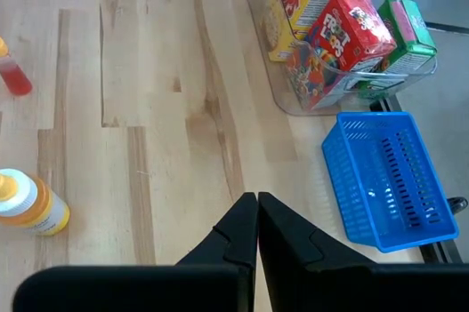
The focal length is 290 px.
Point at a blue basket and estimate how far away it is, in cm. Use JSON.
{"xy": [398, 218], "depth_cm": 36.3}
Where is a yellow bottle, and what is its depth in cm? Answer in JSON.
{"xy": [20, 200], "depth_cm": 17.5}
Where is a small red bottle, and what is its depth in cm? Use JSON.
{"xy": [16, 80], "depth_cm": 27.2}
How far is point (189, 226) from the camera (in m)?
0.290
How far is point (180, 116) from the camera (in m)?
0.331
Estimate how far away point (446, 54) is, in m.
2.086
